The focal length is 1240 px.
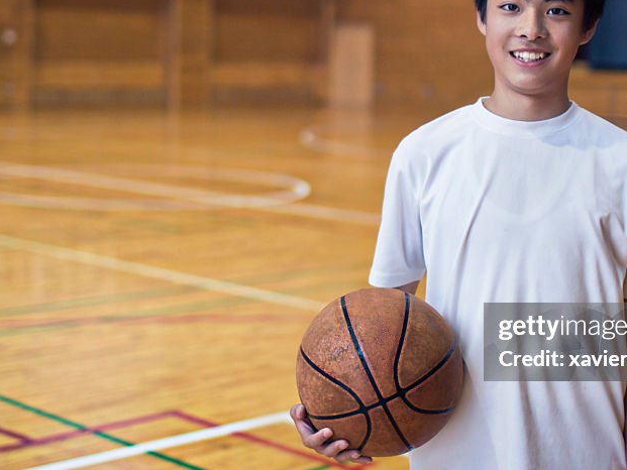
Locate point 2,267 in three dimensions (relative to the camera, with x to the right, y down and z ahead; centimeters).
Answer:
(-208, 22, 842)

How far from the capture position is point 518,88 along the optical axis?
6.48 feet

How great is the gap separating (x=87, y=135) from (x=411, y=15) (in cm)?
1142

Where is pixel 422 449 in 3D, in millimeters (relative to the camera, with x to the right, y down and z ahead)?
(183, 361, 2081)

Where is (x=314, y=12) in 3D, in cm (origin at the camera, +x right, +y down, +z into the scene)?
(3, -543, 3028)

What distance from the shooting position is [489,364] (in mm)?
2014

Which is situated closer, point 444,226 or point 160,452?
point 444,226

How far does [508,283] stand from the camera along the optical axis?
1.98 metres

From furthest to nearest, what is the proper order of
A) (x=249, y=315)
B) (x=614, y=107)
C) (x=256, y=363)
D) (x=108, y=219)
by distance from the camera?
(x=614, y=107) > (x=108, y=219) > (x=249, y=315) > (x=256, y=363)

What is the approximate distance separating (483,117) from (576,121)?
0.50 ft

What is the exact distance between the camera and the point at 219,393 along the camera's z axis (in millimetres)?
5356

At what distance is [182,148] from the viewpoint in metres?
17.3

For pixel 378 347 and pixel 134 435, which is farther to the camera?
pixel 134 435

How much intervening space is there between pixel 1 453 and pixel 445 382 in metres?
2.90

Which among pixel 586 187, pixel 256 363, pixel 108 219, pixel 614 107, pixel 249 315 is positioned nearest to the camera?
pixel 586 187

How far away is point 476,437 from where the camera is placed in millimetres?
2030

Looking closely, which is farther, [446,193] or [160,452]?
[160,452]

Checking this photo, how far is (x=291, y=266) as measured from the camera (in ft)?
27.9

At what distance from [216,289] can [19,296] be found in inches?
46.1

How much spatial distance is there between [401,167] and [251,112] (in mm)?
24067

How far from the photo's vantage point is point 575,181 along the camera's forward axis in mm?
1970

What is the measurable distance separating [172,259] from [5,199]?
3618mm

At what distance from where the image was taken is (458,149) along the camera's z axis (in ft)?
6.67
